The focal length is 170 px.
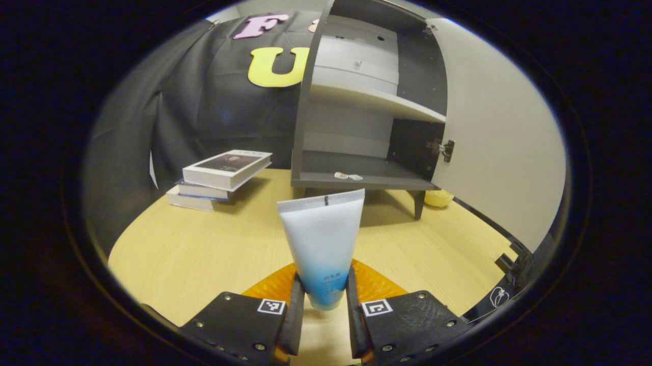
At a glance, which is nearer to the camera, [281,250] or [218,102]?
[281,250]

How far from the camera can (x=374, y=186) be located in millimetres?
286

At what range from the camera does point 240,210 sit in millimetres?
370

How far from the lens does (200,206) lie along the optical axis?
32.8 cm

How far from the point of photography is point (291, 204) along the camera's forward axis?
7.5 cm

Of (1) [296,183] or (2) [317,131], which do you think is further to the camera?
(2) [317,131]

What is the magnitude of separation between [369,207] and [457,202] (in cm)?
57.3

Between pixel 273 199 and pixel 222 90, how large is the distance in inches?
24.64

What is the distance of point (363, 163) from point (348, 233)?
1.233 feet

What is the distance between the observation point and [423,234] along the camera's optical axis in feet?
1.107

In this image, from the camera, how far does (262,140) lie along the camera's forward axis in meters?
0.678

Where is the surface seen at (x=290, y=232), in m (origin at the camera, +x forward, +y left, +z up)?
(0.079, 0.018, -0.028)

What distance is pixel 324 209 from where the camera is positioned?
8.1 centimetres

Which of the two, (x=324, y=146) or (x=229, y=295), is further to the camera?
(x=324, y=146)

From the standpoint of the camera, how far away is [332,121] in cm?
50.8

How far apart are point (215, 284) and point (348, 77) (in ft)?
2.327

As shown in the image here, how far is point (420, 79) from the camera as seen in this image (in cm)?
36.5

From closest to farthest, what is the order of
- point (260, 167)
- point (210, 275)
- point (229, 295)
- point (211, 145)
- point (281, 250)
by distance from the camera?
1. point (229, 295)
2. point (210, 275)
3. point (281, 250)
4. point (260, 167)
5. point (211, 145)

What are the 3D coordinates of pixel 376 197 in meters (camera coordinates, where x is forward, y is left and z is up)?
(0.524, -0.173, -0.047)

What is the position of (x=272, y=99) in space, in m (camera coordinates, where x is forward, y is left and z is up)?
(0.608, 0.234, 0.435)

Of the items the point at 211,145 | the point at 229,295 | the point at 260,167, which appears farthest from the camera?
the point at 211,145

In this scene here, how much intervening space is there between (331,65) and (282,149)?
468mm

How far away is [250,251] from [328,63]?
644 mm
